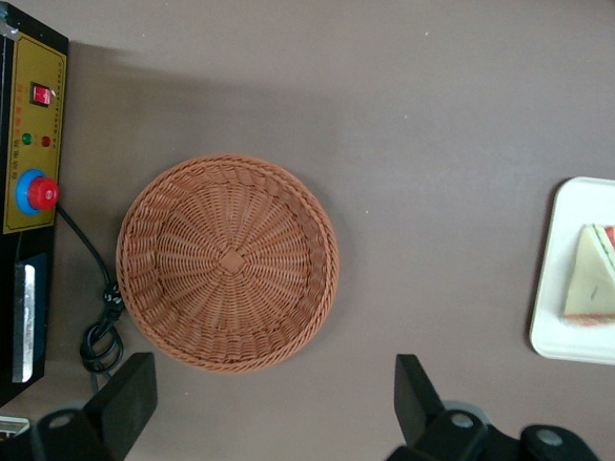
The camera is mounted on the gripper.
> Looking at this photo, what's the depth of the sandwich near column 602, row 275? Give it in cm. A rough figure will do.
53
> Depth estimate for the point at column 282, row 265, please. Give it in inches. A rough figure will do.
23
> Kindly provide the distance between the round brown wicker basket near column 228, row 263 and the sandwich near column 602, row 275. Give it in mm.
500
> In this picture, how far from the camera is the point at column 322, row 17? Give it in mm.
549
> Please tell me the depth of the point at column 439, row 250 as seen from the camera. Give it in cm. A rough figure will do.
59
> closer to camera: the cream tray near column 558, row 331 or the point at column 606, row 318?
point at column 606, row 318
